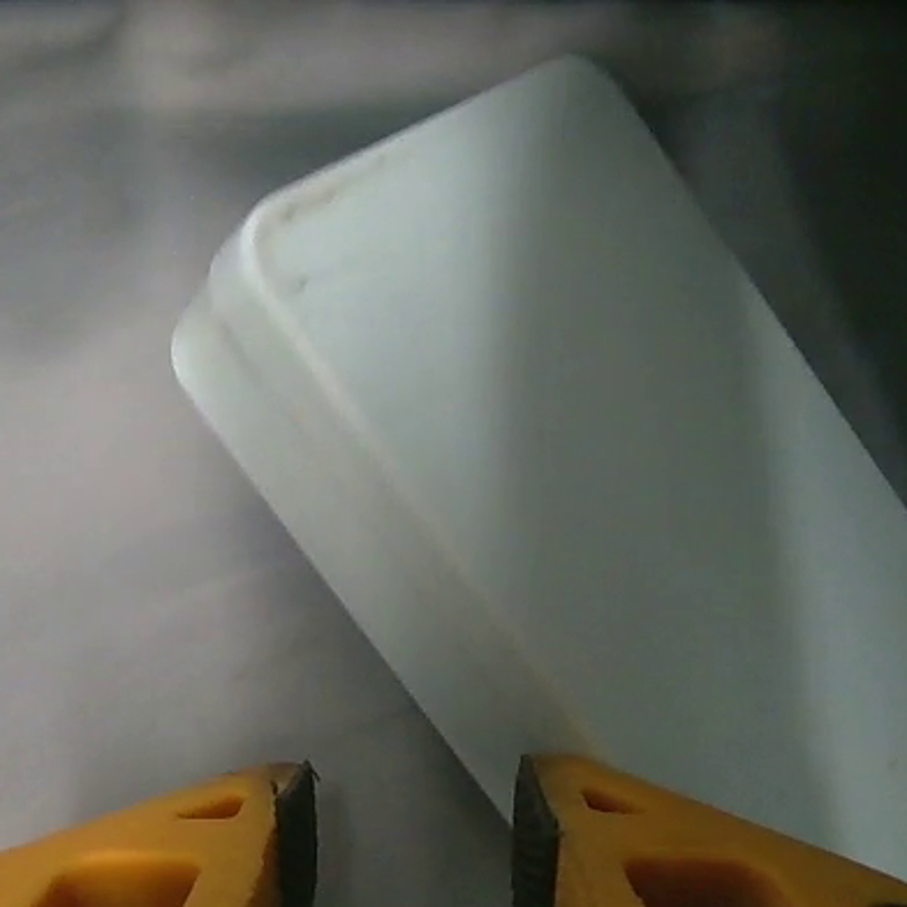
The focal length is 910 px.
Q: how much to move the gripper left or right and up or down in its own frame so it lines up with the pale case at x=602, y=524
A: Right 2.0 centimeters, up 2.2 centimeters
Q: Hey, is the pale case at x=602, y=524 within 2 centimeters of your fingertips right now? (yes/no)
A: No
